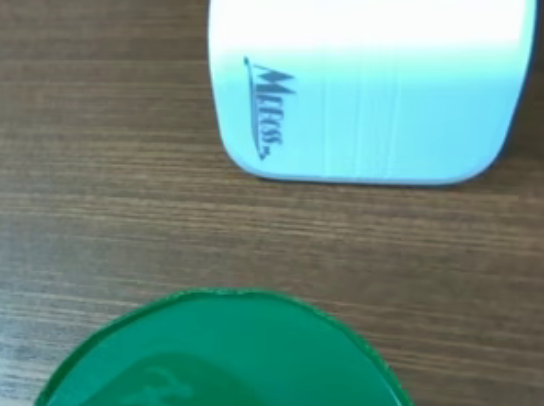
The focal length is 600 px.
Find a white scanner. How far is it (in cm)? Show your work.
Pixel: (374, 11)
Opposite edges: (209, 53), (530, 53)
Span in the image = 530 - 209 = 321 px
True span ≈ 8.8 cm
Distance from the camera = focal length * true span / span in the image = 600 * 8.8 / 321 = 16.4 cm
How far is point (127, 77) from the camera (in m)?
0.257
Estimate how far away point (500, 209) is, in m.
0.198
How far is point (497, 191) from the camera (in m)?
0.202
